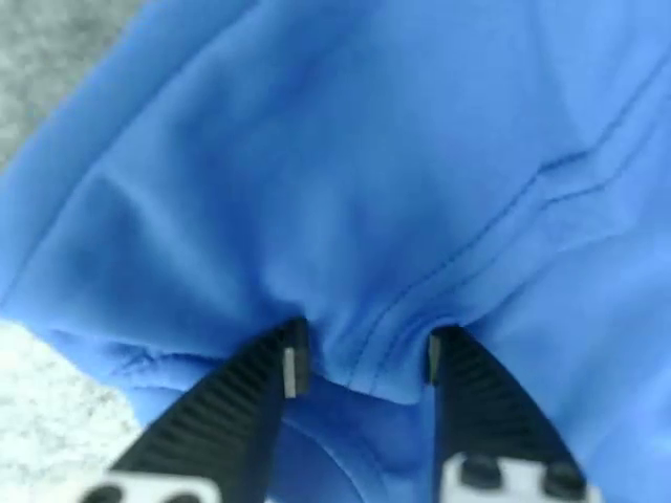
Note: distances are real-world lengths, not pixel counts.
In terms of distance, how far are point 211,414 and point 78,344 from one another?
3.6 cm

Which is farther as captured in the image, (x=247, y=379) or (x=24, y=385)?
(x=24, y=385)

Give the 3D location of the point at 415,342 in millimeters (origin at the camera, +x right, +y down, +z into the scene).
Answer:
(20, 22, 118)

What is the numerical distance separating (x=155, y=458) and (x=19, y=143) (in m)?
0.063

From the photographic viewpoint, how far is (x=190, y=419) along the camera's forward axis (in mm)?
91

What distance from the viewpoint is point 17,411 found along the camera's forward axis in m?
0.128

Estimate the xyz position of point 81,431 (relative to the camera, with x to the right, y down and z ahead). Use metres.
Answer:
(-0.072, 0.051, 0.135)

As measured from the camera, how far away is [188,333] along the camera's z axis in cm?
10.8

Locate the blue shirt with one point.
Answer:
(367, 157)

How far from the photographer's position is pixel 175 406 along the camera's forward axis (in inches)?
3.73

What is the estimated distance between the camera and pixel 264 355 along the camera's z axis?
10.7 cm

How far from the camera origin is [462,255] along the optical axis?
0.112 meters

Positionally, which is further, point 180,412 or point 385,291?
point 385,291

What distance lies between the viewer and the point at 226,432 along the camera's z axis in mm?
89

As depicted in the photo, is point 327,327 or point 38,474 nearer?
point 327,327

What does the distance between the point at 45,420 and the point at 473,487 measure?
117 mm

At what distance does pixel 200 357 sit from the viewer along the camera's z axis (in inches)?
4.43
